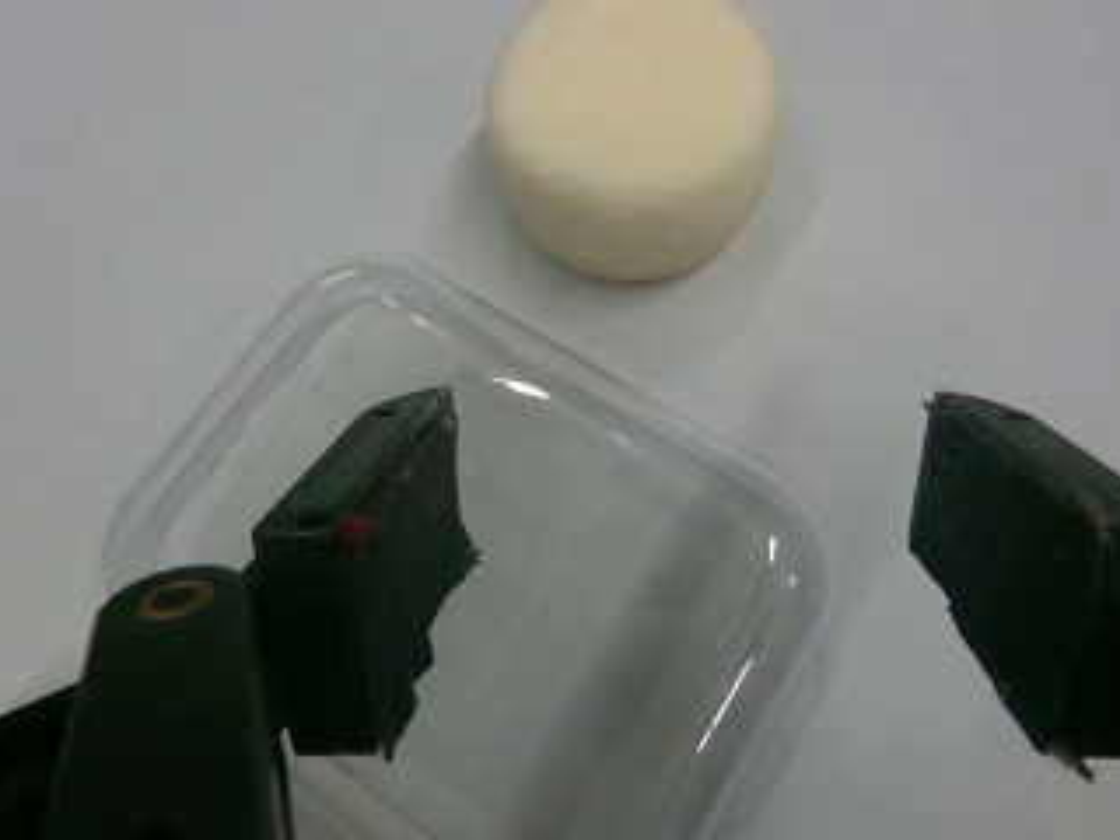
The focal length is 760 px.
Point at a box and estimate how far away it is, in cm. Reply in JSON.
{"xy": [491, 579], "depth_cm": 16.4}
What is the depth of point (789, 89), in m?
0.202
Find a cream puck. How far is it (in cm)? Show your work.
Pixel: (631, 134)
Opposite edges: (491, 141), (775, 141)
Apparent size = 775 - 491 = 284 px
Actual size ~ 5.9 cm
Depth = focal length * actual size / apparent size = 760 * 5.9 / 284 = 15.8 cm
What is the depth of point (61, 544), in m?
0.173
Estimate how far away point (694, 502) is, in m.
0.167
